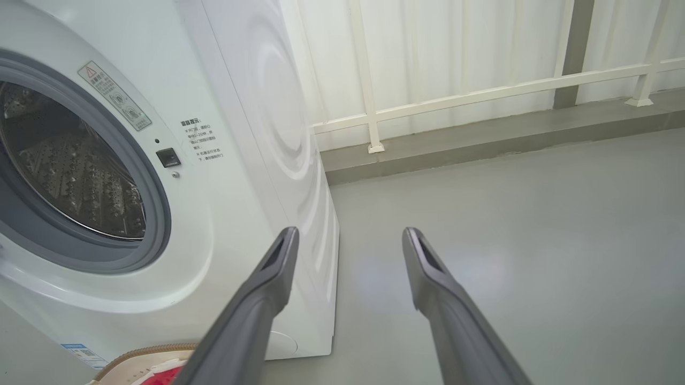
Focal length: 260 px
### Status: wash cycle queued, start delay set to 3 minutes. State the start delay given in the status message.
3 minutes

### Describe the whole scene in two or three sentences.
A white front-loading washing machine with a round opening stands on the left, and part of a basket holding something red is visible below it. Two dark gripper fingers extend from the bottom of the view over a smooth grey floor. Along the back, a cream-white railing stands on a low grey ledge in front of a white panelled surface.

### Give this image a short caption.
Gripper beside a white washing machine

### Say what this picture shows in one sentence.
Two dark gripper fingers reach over a grey floor beside a white front-loading washing machine, with a pale railing in the background.

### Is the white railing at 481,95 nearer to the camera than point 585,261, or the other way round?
point 585,261

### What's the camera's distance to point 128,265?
Its depth is about 43.2 centimeters.

